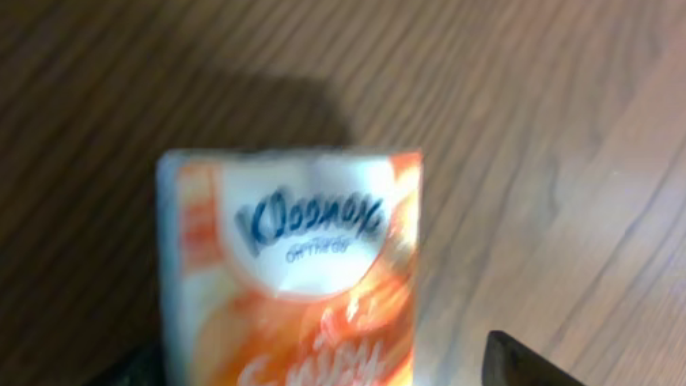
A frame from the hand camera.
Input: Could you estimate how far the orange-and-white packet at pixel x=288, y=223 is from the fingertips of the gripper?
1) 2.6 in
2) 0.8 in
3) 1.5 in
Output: 3
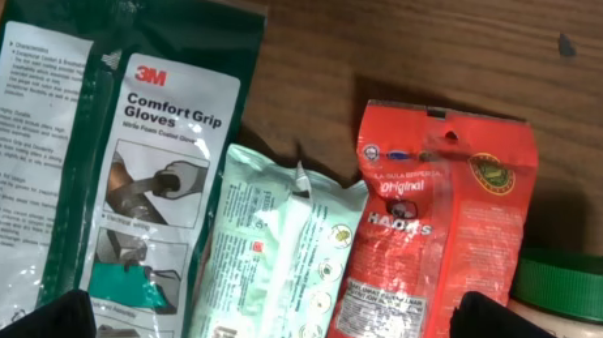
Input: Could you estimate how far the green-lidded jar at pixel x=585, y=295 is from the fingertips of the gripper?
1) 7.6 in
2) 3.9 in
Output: 1
